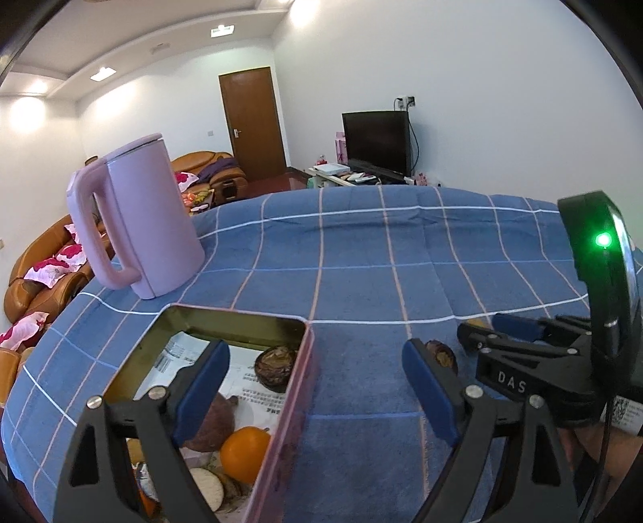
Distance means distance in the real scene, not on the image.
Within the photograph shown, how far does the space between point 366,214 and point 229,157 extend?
3.64 meters

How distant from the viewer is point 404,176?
55.26 inches

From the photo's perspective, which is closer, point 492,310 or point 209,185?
point 492,310

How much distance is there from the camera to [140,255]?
26.6 cm

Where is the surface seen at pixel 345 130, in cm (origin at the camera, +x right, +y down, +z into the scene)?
(26.1, -121.8, 180.1)

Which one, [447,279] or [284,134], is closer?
[447,279]

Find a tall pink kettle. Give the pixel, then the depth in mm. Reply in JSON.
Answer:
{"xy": [141, 217], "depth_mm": 248}

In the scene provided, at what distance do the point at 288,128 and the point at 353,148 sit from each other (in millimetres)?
2313

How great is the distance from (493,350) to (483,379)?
1.7 cm

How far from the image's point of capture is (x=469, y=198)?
0.30 metres

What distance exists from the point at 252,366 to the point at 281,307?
0.244 ft

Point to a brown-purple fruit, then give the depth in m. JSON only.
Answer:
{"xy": [213, 423], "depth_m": 0.119}

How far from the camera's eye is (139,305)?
29.1 cm

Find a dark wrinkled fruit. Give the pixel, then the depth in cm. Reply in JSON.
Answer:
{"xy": [275, 364], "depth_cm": 17.0}

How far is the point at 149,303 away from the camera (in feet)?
0.96

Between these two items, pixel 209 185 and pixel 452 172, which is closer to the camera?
pixel 452 172

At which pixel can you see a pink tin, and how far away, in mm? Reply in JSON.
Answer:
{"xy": [237, 318], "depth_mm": 194}

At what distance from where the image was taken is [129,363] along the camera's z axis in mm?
156

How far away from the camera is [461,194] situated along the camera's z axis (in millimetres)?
309

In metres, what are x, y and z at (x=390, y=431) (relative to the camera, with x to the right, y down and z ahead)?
(0.052, 0.106, 0.137)

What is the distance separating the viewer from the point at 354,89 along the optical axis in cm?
168.6
